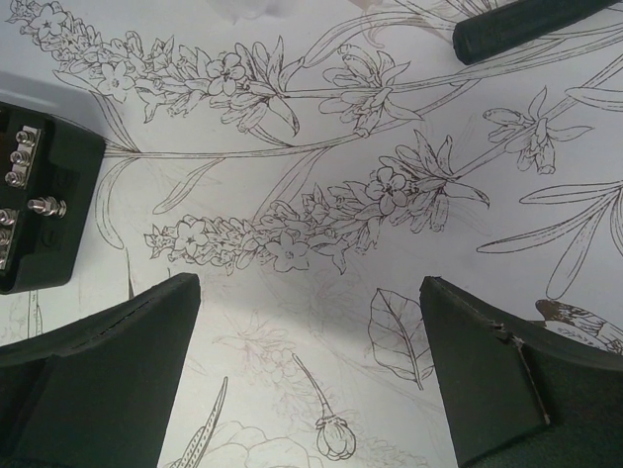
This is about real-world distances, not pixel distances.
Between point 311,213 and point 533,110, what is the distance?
11.3 cm

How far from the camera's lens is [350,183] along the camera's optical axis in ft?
0.614

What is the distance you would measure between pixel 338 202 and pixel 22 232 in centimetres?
14.8

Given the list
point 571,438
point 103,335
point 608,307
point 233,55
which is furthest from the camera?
point 233,55

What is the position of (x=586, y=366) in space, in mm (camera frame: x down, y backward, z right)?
(22, -63, 46)

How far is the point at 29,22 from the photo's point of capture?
21.7 centimetres

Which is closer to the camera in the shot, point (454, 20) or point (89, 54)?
point (454, 20)

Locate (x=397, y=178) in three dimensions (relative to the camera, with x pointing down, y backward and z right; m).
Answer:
(-0.026, -0.184, 0.041)

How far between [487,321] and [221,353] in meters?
0.139

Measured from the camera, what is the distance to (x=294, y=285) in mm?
190

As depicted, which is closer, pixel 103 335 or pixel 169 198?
pixel 103 335

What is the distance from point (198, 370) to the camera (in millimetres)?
197

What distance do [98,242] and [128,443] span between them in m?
0.140

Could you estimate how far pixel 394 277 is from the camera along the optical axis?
0.183 m

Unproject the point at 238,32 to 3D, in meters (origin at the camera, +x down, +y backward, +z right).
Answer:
(-0.103, -0.198, -0.037)

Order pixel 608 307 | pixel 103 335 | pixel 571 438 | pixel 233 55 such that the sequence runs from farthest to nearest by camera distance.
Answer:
1. pixel 233 55
2. pixel 608 307
3. pixel 103 335
4. pixel 571 438

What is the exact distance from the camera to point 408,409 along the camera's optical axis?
18.0 cm

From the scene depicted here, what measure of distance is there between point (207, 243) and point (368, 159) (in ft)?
0.297

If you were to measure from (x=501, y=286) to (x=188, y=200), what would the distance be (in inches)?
6.20

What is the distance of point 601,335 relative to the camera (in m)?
0.169

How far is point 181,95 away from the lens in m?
0.202

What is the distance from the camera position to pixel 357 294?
185mm

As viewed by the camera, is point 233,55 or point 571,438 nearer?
point 571,438
